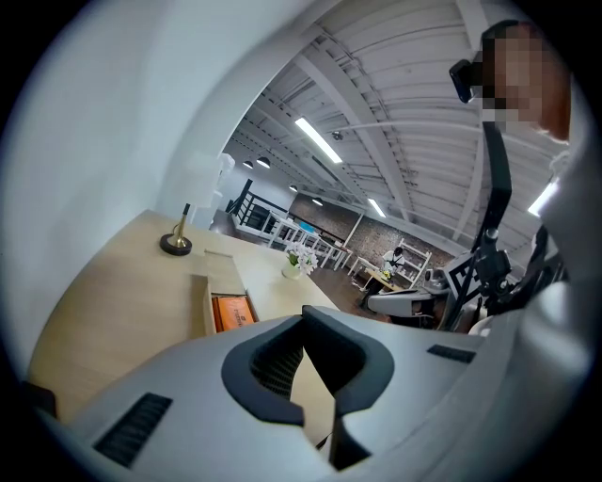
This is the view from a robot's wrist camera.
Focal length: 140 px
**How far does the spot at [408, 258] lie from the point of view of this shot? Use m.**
3.95 meters

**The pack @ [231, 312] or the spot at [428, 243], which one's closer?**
The pack @ [231, 312]

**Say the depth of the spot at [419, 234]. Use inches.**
152 inches

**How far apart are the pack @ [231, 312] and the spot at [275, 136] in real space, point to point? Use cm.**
492 centimeters

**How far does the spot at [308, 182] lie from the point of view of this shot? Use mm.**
4986 millimeters

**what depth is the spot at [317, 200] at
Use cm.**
491 centimeters

